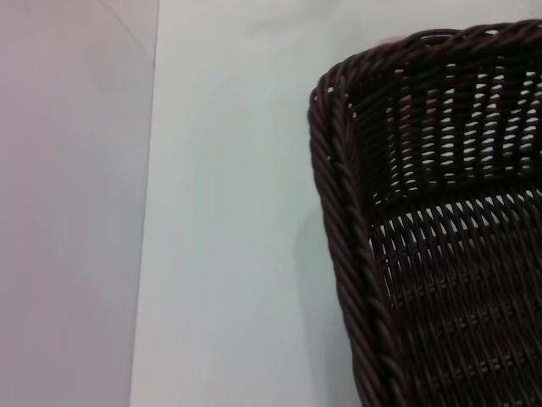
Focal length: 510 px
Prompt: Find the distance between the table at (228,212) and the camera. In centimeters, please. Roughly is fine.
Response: I'd estimate 45 centimeters.

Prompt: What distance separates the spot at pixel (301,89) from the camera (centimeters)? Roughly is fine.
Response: 49 centimeters, roughly.

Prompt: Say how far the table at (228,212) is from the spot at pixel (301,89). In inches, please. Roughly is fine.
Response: They're about 6 inches apart.

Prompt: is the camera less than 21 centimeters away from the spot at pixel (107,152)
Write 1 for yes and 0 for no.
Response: 0

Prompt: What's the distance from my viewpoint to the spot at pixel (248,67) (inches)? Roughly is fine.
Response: Around 21 inches.

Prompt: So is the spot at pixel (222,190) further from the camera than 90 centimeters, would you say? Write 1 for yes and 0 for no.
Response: 0

